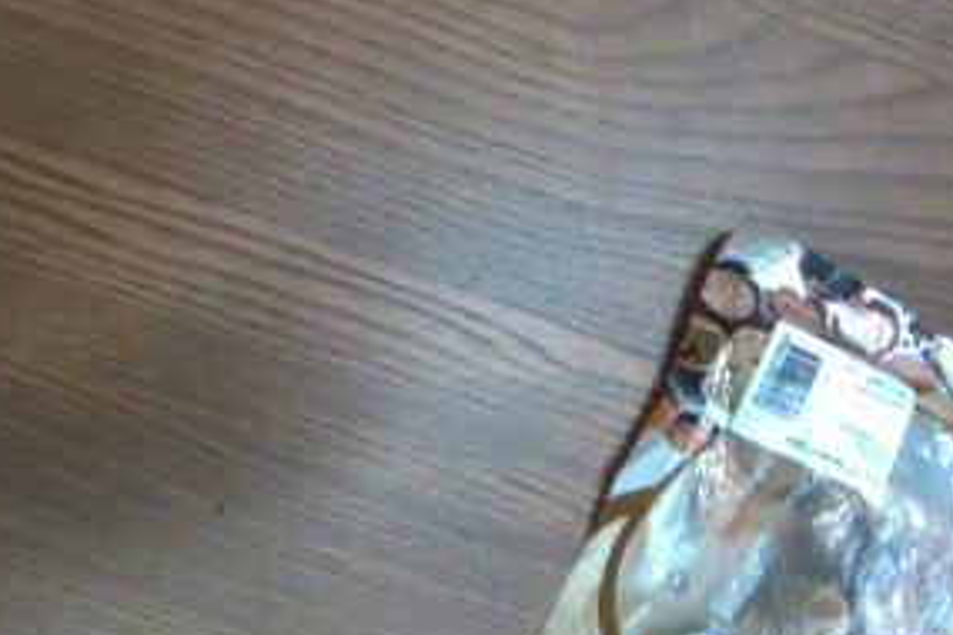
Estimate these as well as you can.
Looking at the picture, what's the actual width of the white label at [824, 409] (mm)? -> 49 mm, roughly.
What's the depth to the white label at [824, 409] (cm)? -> About 34.7 cm.
